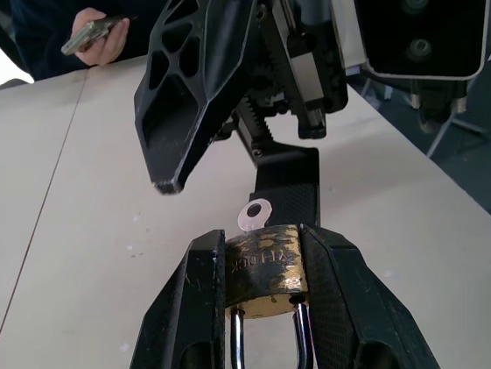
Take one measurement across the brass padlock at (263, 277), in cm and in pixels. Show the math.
Physical size ≈ 2.3 cm
Edges: (255, 230), (270, 315)
Size in pixels = √((270 - 255)² + (315 - 230)²) = 86 px
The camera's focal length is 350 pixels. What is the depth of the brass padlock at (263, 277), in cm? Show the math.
Distance = focal length × physical size / size in pixels = 350 × 2.3 / 86 = 9.4 cm
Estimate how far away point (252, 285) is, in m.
0.087
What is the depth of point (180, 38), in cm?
9.4
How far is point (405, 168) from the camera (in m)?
0.305
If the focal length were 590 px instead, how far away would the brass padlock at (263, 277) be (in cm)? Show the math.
Distance = focal length × physical size / size in pixels = 590 × 2.3 / 86 = 15.8 cm
